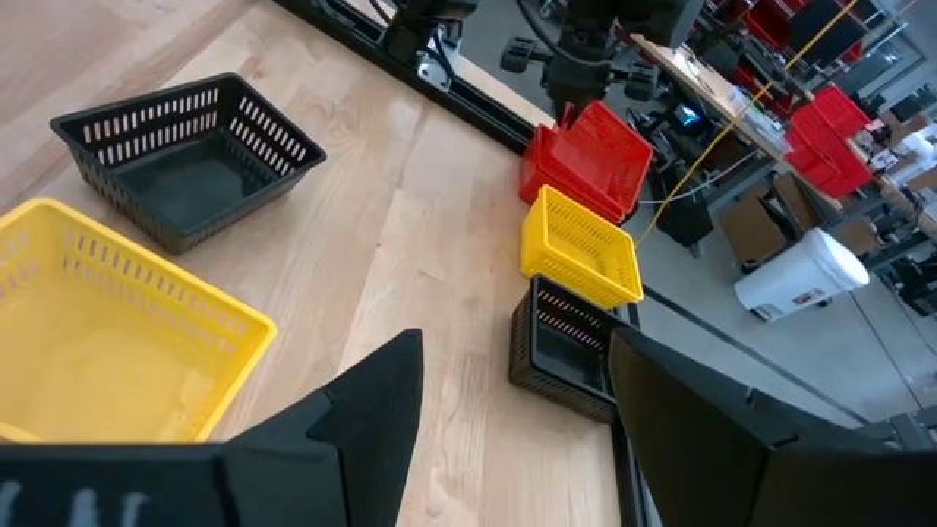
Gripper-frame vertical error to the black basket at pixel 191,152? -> Up: 0.5 centimetres.
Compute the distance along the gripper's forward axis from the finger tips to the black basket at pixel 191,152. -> 31.0 centimetres.
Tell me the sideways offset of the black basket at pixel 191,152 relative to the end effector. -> Left: 24.9 centimetres.
